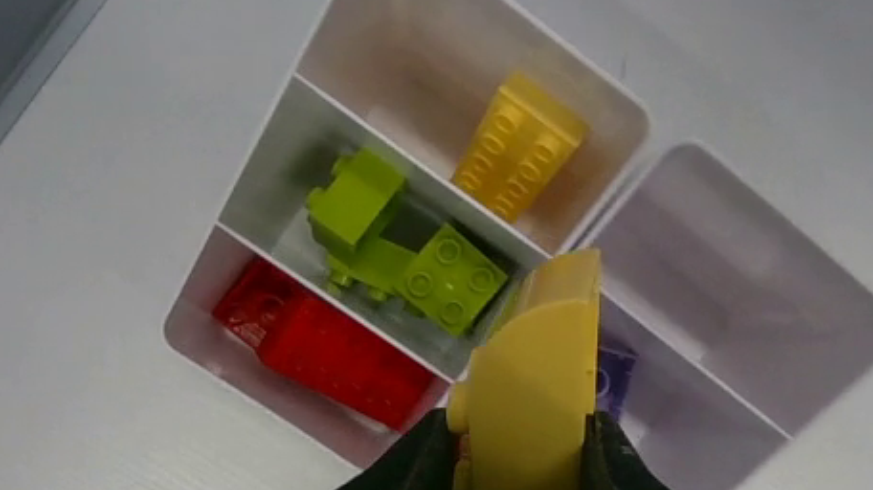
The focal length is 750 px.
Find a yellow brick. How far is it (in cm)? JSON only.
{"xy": [519, 146], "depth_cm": 25.8}
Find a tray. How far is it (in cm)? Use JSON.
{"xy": [416, 27], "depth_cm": 26.0}
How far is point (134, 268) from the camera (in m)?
0.315
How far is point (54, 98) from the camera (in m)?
0.307
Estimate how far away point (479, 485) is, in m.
0.131
